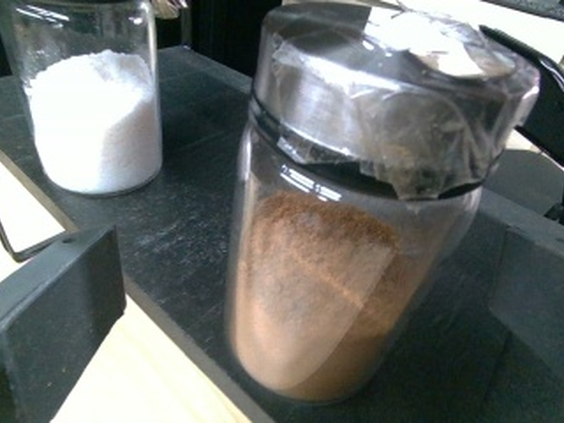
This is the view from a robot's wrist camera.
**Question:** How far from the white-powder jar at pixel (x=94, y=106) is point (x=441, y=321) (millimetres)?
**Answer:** Approximately 162 millimetres

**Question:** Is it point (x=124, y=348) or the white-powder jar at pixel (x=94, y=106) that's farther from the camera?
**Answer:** Point (x=124, y=348)

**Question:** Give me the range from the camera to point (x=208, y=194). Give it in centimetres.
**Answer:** Approximately 17.8 centimetres

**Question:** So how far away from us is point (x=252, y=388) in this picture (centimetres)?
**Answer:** Approximately 11.6 centimetres

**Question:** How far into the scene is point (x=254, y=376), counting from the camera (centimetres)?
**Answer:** Approximately 11.7 centimetres

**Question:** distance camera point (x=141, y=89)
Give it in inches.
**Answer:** Approximately 6.4 inches

